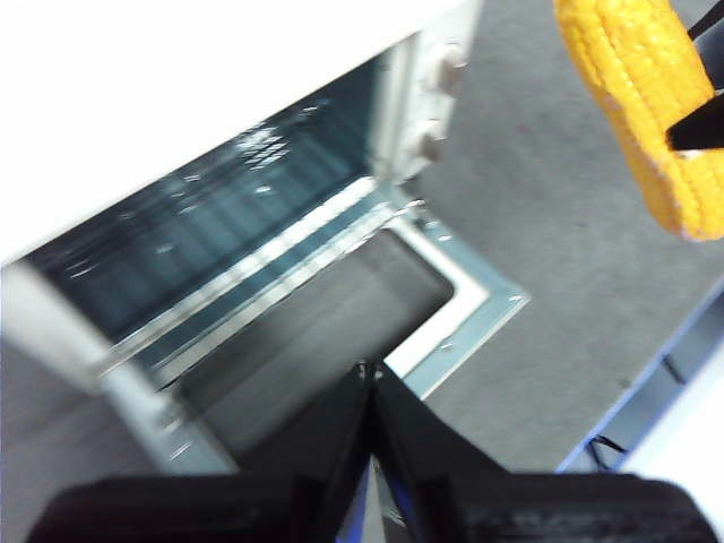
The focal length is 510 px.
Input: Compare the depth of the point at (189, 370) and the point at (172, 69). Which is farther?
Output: the point at (189, 370)
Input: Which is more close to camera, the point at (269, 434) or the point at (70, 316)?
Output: the point at (70, 316)
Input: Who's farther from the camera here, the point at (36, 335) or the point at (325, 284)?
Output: the point at (325, 284)
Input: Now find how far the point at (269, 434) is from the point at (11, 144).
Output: 10.1 inches
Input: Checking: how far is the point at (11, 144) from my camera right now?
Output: 10.0 inches
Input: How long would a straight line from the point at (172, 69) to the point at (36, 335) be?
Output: 6.5 inches
